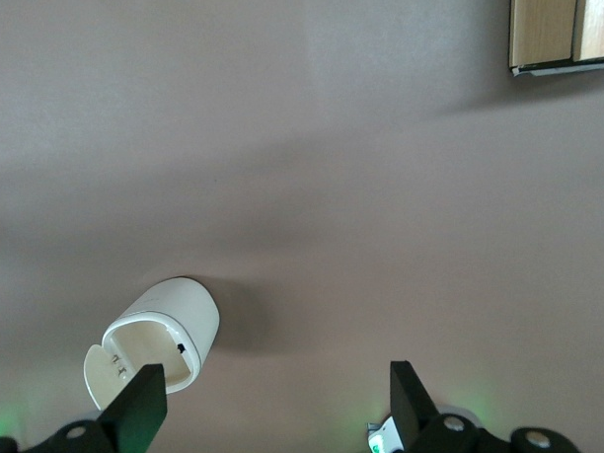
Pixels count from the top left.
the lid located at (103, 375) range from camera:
20.3in
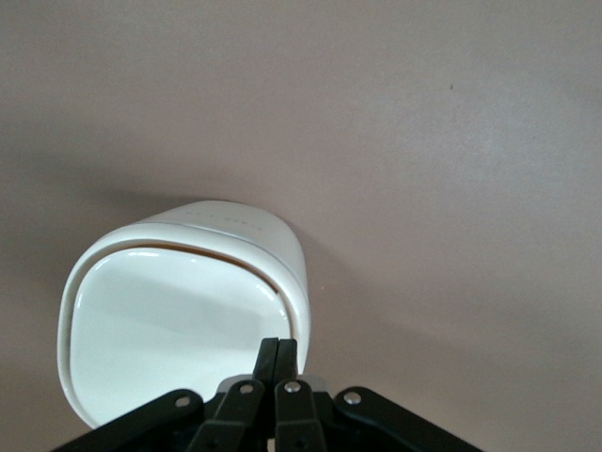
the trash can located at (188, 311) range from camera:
6.8in
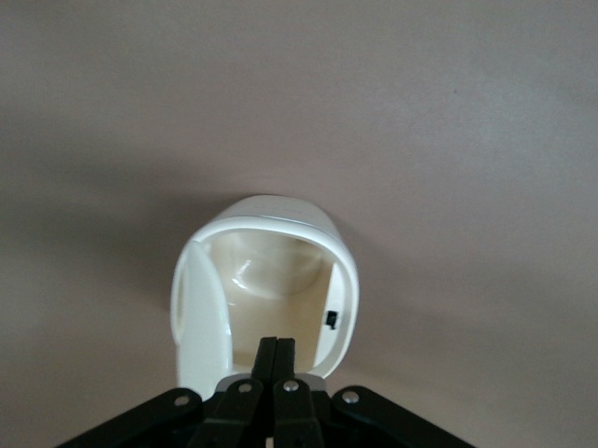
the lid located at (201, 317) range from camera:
9.6in
